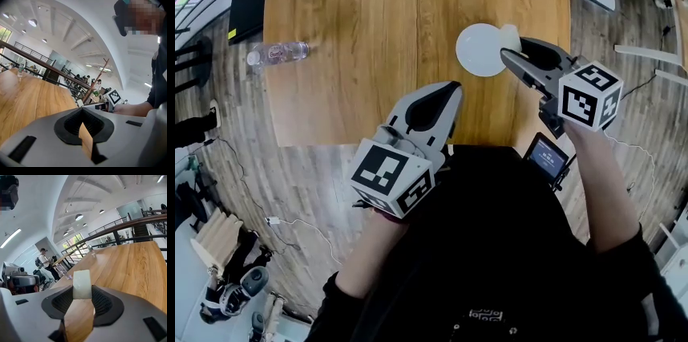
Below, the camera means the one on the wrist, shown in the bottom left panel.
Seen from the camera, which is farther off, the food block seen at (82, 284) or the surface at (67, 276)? The surface at (67, 276).
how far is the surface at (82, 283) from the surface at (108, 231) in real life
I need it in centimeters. 81.1 cm.
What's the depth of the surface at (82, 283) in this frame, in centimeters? 10.0 cm.
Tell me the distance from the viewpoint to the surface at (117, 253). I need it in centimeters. 50.7 cm.
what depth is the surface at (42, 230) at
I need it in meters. 2.367 m.
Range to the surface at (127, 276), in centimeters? 26.7 cm.
